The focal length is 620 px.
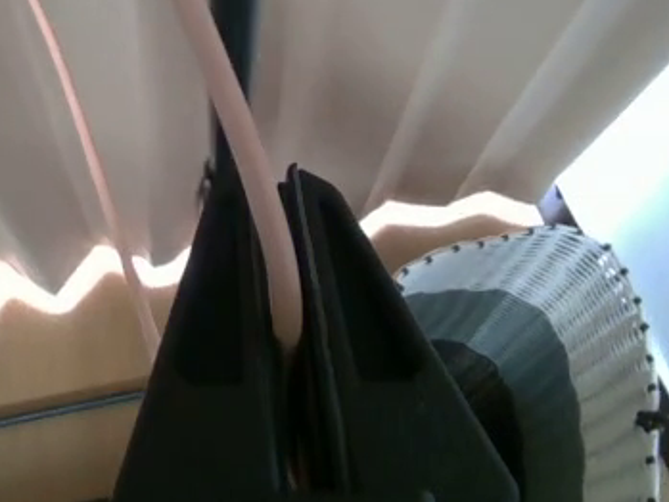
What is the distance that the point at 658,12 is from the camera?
0.879 meters

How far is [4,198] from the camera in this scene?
2.709 feet

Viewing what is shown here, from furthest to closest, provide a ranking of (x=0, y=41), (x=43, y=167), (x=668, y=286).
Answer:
1. (x=668, y=286)
2. (x=43, y=167)
3. (x=0, y=41)

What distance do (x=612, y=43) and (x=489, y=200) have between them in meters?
0.388

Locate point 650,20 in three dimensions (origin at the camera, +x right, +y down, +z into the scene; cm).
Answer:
(41.3, -30.8, 89.1)

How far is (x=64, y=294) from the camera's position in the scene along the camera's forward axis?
1.048m

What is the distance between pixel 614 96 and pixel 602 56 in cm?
8.4

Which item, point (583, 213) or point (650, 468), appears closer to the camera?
point (650, 468)

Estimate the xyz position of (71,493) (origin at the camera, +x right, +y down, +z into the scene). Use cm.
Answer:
(-41.0, 38.1, 94.0)

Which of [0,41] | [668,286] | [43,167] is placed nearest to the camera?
[0,41]

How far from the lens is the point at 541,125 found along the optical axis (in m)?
1.101

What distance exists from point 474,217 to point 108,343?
2.377ft

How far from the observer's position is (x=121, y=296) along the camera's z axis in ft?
3.529

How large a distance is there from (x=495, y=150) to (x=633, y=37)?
0.285 meters

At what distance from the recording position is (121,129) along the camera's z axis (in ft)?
2.571

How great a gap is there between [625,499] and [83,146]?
2.445 feet

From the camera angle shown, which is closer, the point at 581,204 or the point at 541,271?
the point at 541,271

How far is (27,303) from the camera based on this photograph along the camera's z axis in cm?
102.7

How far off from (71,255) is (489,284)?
0.674 m

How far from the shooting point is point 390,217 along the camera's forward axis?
1.227 metres

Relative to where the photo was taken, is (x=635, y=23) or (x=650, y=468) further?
(x=635, y=23)

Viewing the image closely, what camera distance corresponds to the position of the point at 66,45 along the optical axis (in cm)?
62.4

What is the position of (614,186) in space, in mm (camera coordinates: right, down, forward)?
(440, -105, 1085)
